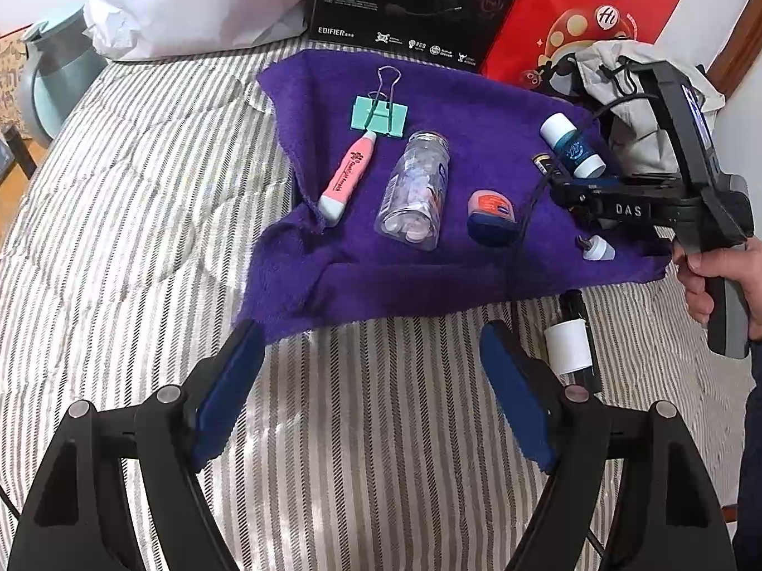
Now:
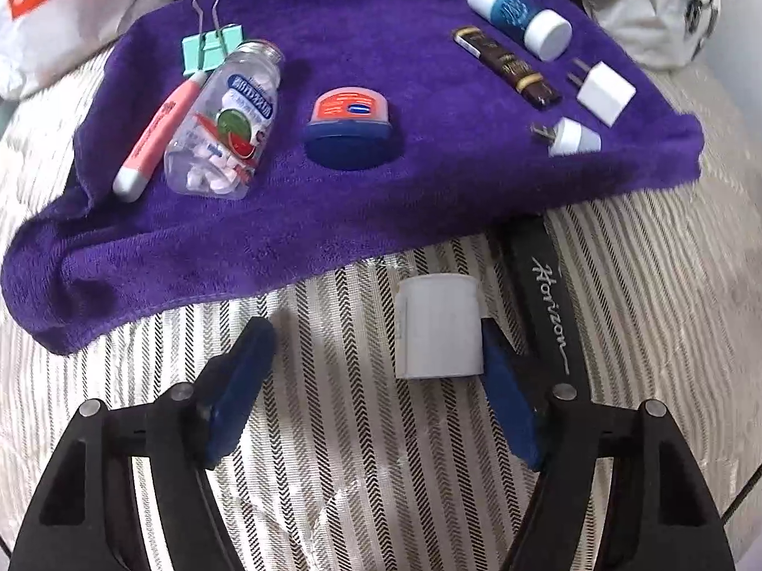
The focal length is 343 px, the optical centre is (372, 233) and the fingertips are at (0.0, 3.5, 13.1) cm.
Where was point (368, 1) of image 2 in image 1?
[481, 112]
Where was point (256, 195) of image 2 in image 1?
[437, 250]
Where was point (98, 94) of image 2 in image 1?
[292, 120]
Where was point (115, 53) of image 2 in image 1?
[292, 81]
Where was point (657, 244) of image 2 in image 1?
[634, 317]
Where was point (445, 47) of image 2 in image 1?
[528, 167]
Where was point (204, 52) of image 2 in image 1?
[372, 115]
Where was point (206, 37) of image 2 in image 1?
[378, 104]
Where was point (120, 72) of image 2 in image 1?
[307, 107]
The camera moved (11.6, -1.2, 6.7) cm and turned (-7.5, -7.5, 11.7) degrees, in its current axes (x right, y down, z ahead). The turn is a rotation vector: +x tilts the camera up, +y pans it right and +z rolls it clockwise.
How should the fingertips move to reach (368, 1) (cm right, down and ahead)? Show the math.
Match in image 1: (481, 112)
Lens distortion: too large to triangulate
Depth ≈ 21.2 cm
Right of the camera ≈ -0.3 cm
Down from the camera ≈ -17.1 cm
Offset = (right, down, depth) − fingertips = (-0.3, -17.1, 21.2) − (0.0, 3.5, 13.1) = (-0.3, -20.6, 8.1) cm
Between the fingers? no
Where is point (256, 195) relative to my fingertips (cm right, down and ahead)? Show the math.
Match in image 1: (437, 250)
Lens distortion: small
Corrected for the turn = (437, 250) rotated by (7.5, 7.5, -11.7) degrees = (483, 186)
Parallax in x = 483 − 256 = 227 px
Pixels from centre = 483 − 372 = 111 px
Depth = (focal length × move right − pixels from centre × move ahead) / parallax = (343 × 11.6 − 111 × 6.7) / 227 = (3978.8 − 743.7) / 227 = 3235.1 / 227 = 14.3 cm
Right of the camera ≈ -5.1 cm
Down from the camera ≈ -1.7 cm
Offset = (right, down, depth) − fingertips = (-5.1, -1.7, 14.3) − (0.0, 3.5, 13.1) = (-5.1, -5.2, 1.2) cm
Between the fingers? no
